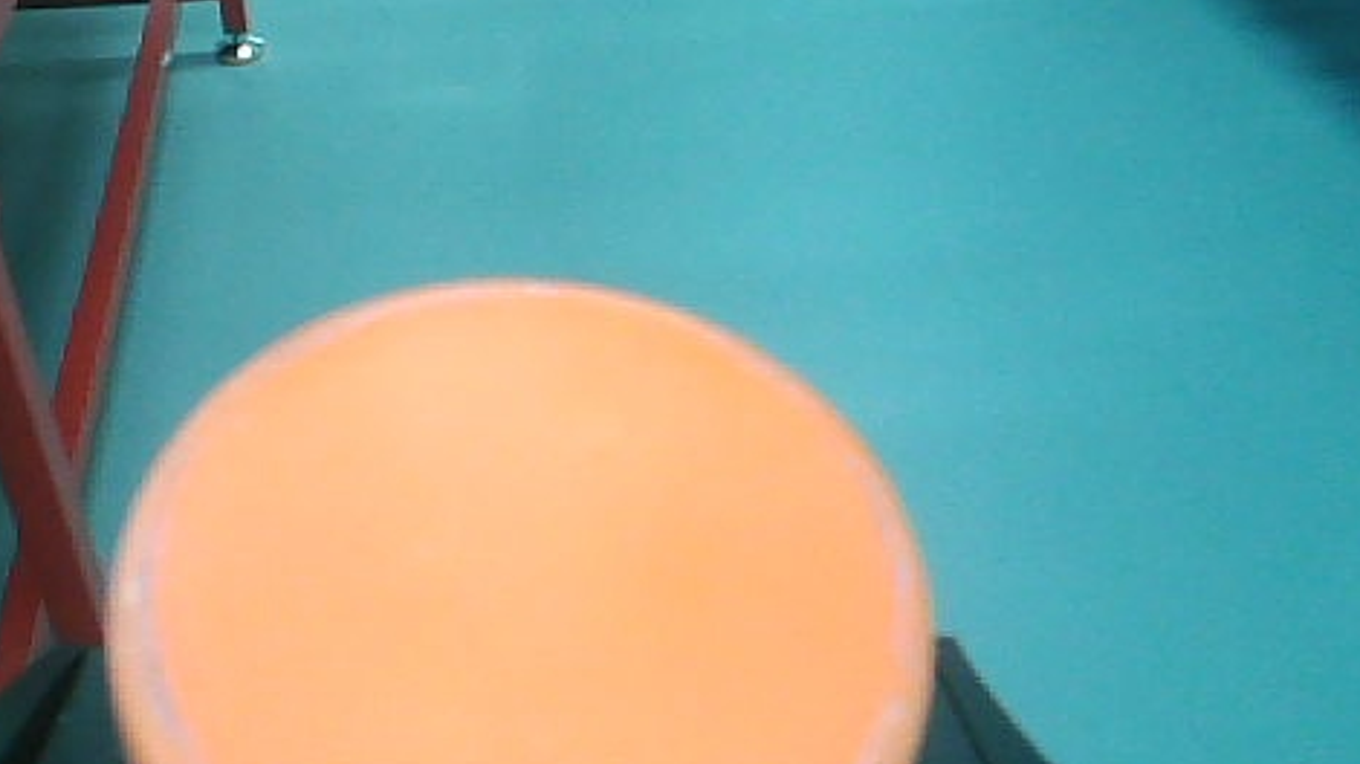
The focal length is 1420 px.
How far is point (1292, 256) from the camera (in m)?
1.787
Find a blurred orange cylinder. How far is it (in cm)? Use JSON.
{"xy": [528, 597], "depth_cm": 8.7}
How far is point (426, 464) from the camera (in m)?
0.094
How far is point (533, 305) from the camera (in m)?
0.105
